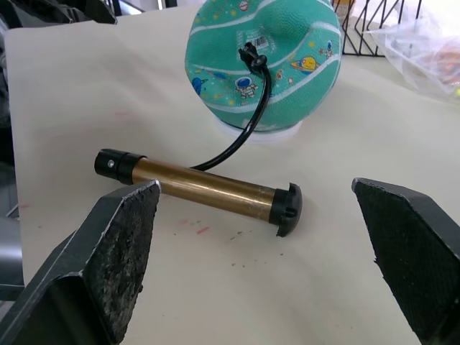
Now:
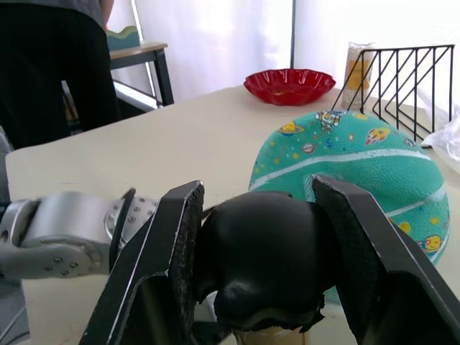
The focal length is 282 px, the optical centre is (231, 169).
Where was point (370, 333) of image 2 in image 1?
on the gripper
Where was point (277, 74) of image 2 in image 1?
out of view
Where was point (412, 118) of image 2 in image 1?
hidden
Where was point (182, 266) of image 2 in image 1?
on the gripper
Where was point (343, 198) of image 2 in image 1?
on the gripper
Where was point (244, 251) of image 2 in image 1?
moved
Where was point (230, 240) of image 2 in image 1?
moved
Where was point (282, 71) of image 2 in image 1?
out of view
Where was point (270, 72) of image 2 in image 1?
out of view
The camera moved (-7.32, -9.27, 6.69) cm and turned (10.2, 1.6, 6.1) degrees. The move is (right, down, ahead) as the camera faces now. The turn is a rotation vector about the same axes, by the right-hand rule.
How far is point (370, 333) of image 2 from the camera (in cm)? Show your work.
Same point in image 1: it moves with the camera, so can't triangulate
Depth ≈ 6.3 cm
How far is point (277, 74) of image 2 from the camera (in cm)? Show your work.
Same point in image 1: out of view, so can't triangulate
Depth ≈ 81.5 cm
